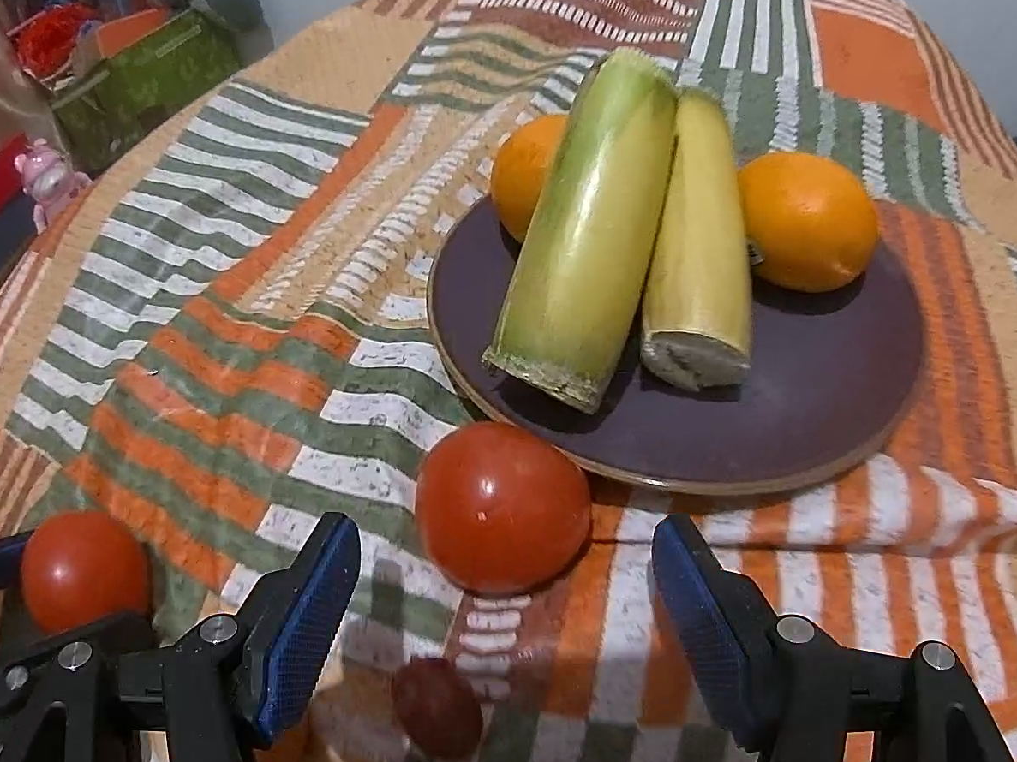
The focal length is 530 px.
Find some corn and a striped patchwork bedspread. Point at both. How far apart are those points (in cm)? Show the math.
Corn: pixel (568, 312), depth: about 13.9 cm
Striped patchwork bedspread: pixel (211, 358), depth: about 21.7 cm
Gap in the image plane: about 15.2 cm
Depth gap = 21.7 - 13.9 = 7.8 cm
Total distance = sqrt(gap in the image plane^2 + depth gap^2) = sqrt(15.2^2 + 7.8^2) = 17.1 cm
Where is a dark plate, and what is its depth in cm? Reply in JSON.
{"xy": [825, 393], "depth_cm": 15.1}
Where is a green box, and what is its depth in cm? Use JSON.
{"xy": [144, 84], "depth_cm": 93.5}
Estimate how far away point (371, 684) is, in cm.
12.1
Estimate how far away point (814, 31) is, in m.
0.319
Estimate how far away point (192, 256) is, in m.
0.255
